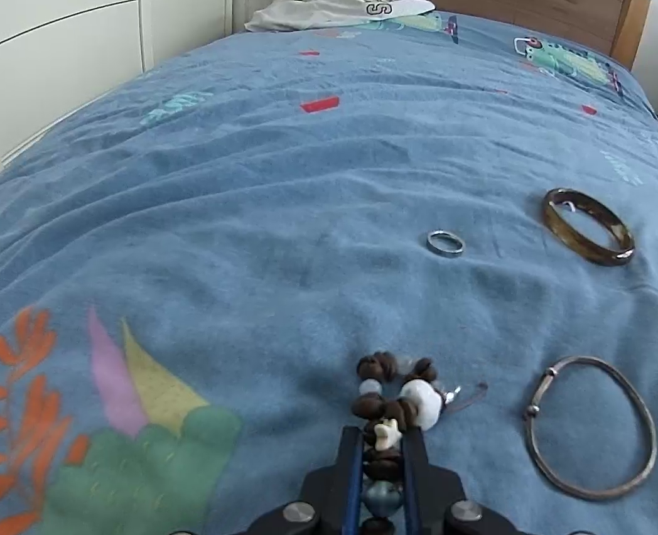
1. Which is closer: point (102, 416), point (248, 113)?
1: point (248, 113) 2: point (102, 416)
2
2. Work out whether point (544, 303) or point (602, 66) is the more distant one.
1: point (544, 303) 2: point (602, 66)
2
3. From the camera's point of view, is point (166, 392) or point (420, 140) farther away?
1: point (166, 392) 2: point (420, 140)
2
4. Distance from point (166, 392) to point (420, 140)?
1: 0.04 m 2: 0.08 m 3: 0.14 m 4: 0.26 m
4
